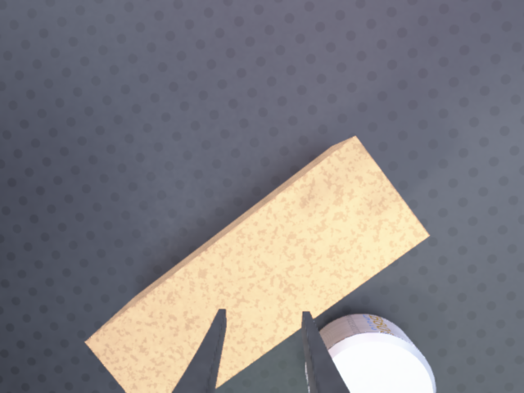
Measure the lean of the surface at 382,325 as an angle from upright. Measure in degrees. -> roughly 0°
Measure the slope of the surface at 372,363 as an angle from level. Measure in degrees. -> roughly 0°
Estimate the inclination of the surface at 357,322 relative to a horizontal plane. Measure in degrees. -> roughly 90°
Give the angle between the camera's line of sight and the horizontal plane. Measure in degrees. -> roughly 85°
